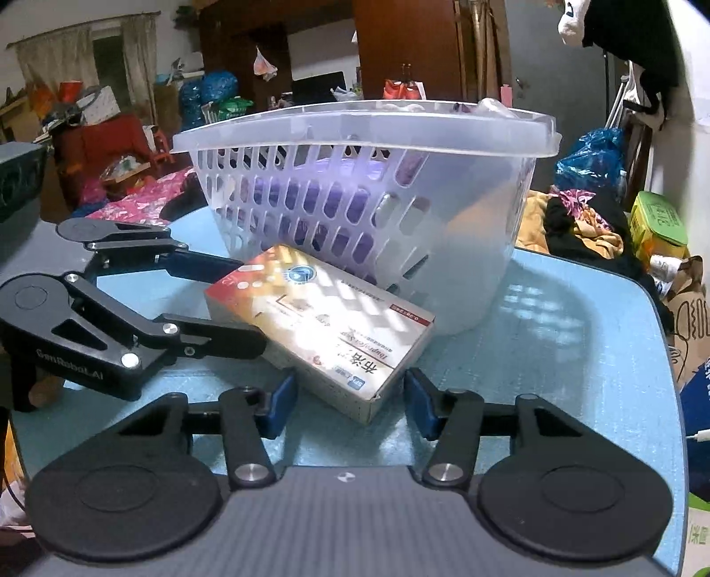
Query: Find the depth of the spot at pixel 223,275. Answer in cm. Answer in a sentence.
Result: In this image, the depth of the spot at pixel 223,275 is roughly 21.5 cm.
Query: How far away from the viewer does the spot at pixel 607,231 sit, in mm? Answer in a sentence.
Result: In camera coordinates, the spot at pixel 607,231 has a depth of 770 mm.
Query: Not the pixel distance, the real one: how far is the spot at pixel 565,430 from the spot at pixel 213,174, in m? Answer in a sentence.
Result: Taking depth into account, the spot at pixel 565,430 and the spot at pixel 213,174 are 0.269 m apart.
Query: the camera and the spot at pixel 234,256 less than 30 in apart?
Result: yes
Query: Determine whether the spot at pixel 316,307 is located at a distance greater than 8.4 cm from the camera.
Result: yes
